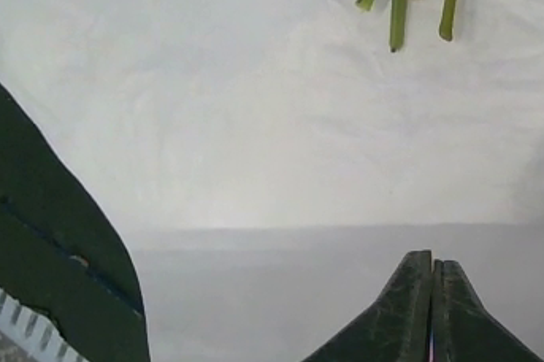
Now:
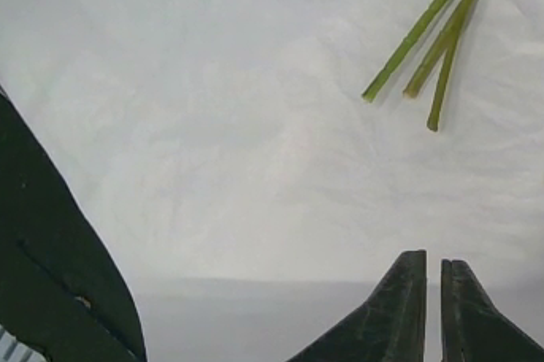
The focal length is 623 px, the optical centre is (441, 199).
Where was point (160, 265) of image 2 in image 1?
[154, 218]
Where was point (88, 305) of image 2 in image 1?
[85, 264]
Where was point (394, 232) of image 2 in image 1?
[410, 165]
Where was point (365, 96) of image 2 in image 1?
[361, 2]
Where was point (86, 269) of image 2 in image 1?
[76, 225]
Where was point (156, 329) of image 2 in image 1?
[153, 285]
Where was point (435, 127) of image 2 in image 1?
[449, 36]
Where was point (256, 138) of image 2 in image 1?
[238, 64]
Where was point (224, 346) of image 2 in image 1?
[234, 303]
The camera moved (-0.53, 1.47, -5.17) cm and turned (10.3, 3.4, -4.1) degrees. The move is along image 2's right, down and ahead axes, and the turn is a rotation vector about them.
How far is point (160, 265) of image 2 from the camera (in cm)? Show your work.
In image 1: (154, 218)
Lens distortion: small
With the camera's turn undone = (154, 218) rotated by (-10.3, -3.4, 4.1) degrees = (97, 311)
Shift in x = 97 − 160 = -63 px
Pixels from centre = 97 − 441 = -344 px
Depth = (focal length × move right − pixels from centre × move ahead) ÷ shift = (623 × (-0.53) − (-344) × (-5.17)) ÷ (-63) = (-330.19 − 1778.48) ÷ (-63) = -2108.67 ÷ (-63) = 33.5 cm
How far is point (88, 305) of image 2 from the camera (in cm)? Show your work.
In image 1: (85, 264)
Lens distortion: small
With the camera's turn undone = (85, 264) rotated by (-10.3, -3.4, 4.1) degrees = (13, 356)
Shift in x = 13 − 88 = -75 px
Pixels from centre = 13 − 441 = -428 px
Depth = (focal length × move right − pixels from centre × move ahead) ÷ shift = (623 × (-0.53) − (-428) × (-5.17)) ÷ (-75) = (-330.19 − 2212.76) ÷ (-75) = -2542.95 ÷ (-75) = 33.9 cm
